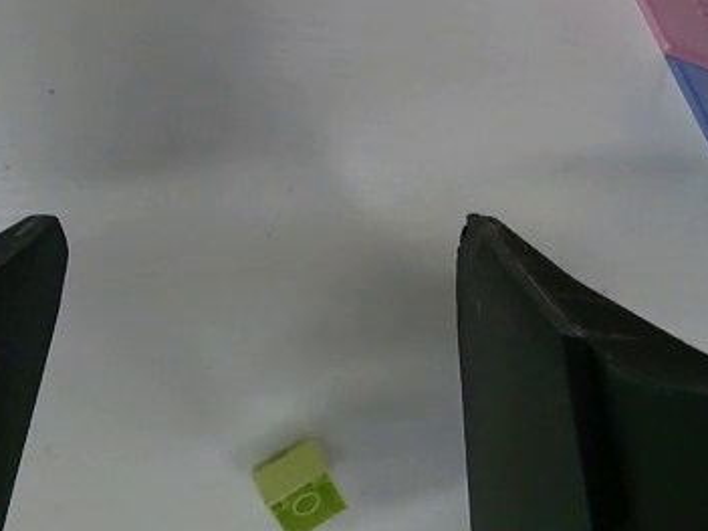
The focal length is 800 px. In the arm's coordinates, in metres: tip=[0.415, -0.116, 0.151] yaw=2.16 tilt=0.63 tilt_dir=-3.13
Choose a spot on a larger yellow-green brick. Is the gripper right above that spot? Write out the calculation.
Larger yellow-green brick: pixel (293, 481)
Spot straight below the gripper: (101, 64)
Error right in the image ≈ 0.071 m
Error up in the image ≈ -0.194 m
Image right, in the arm's axes = (cos(yaw), sin(yaw)) = (cos(2.16), sin(2.16)) = (-0.556, 0.831)
Image up, in the arm's axes = (-sin(yaw), cos(yaw)) = (-0.831, -0.556)
Move = error right · image right + error up · image up = 0.071 · (-0.556, 0.831) + (-0.194) · (-0.831, -0.556) = (0.122, 0.167) m
Goal = tip + move = (0.415, -0.116) + (0.122, 0.167) = (0.537, 0.051) m
Distance to move = √(0.122² + 0.167²) = 0.207 m
Lined up (within 0.02 m)? 0.207 ≥ 0.02, so no
